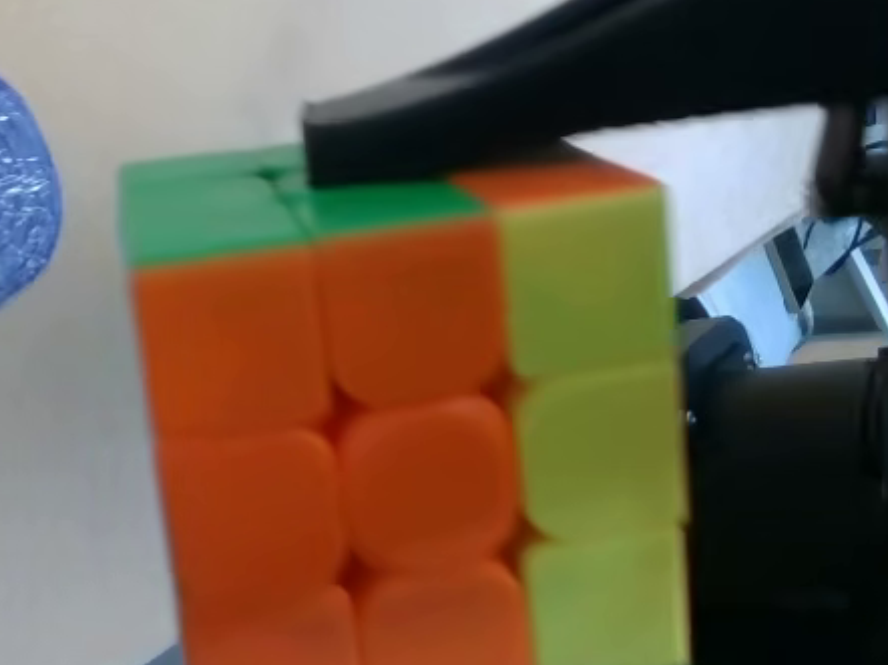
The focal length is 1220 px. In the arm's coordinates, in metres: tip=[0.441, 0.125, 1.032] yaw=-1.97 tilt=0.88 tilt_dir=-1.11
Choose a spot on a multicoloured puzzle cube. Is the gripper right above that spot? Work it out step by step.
Multicoloured puzzle cube: at (386, 442)
Where the gripper would land: (259, 569)
Gap right in the picture ~ 0.010 m
Gap up in the picture ~ 0.013 m
Picture right, in the arm's axes = (cos(yaw), sin(yaw)) = (cos(-1.97), sin(-1.97)) = (-0.389, -0.921)
Picture up, in the arm's axes = (-sin(yaw), cos(yaw)) = (0.921, -0.389)
Move = gap right * picture right + gap up * picture up = 0.010 * (-0.389, -0.921) + 0.013 * (0.921, -0.389) = (0.008, -0.014) m
Goal = tip + move = (0.441, 0.125) + (0.008, -0.014) = (0.449, 0.111) m
Distance to move = sqrt(0.008**2 + (-0.014)**2) = 0.016 m
Lined up (within 0.02 m)? 0.016 < 0.02, so yes
